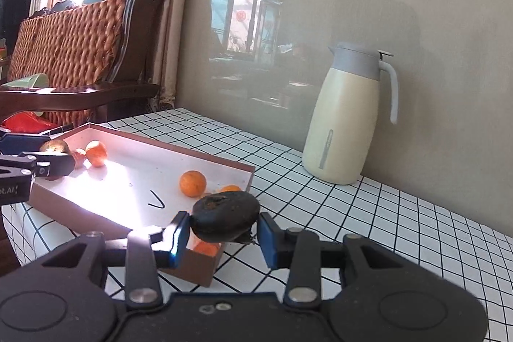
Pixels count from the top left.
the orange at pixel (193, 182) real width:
4 centimetres
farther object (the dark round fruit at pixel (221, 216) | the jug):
the jug
